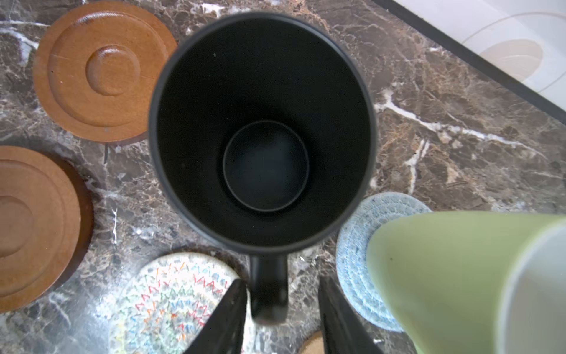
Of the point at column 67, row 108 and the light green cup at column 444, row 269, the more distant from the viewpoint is the point at column 67, row 108.
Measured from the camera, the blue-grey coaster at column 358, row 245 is 6.5 inches away.
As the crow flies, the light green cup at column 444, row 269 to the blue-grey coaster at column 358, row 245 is 3.3 inches.
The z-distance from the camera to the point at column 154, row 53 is 6.3 inches.
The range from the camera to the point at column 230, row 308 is 2.8 inches.
